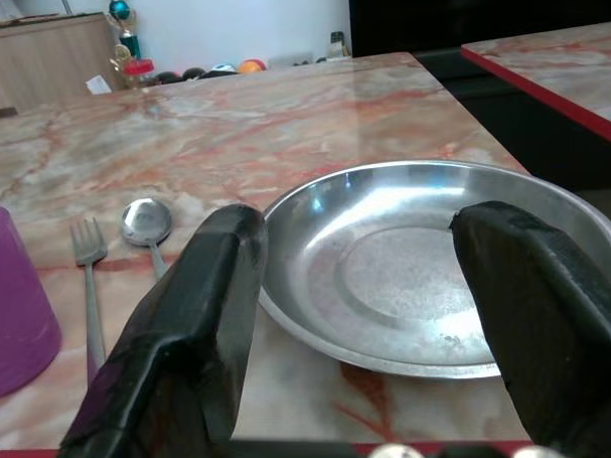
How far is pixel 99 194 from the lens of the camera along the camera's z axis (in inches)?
16.66

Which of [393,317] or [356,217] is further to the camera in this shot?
[356,217]

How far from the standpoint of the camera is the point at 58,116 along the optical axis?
2.628 ft

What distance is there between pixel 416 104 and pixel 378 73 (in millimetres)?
213

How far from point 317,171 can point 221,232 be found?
327 mm

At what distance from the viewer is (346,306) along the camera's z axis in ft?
0.754

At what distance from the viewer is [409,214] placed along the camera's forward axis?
29.4 cm

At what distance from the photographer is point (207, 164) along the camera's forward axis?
45.6 centimetres

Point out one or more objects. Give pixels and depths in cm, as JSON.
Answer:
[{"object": "spoon", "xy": [147, 225], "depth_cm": 31.7}, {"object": "plate", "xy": [420, 264], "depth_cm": 25.2}]

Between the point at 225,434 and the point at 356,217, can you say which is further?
the point at 356,217

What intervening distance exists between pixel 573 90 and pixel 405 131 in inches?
8.74

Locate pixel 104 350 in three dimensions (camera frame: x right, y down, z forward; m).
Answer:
(-0.114, 0.069, 0.228)

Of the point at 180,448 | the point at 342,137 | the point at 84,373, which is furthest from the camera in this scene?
the point at 342,137

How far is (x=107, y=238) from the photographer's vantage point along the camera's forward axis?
13.39 inches

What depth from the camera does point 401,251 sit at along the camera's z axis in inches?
10.42

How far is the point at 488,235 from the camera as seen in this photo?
83 mm

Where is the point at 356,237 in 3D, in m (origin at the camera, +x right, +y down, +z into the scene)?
(0.035, 0.006, 0.285)

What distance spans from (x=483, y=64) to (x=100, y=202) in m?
0.669
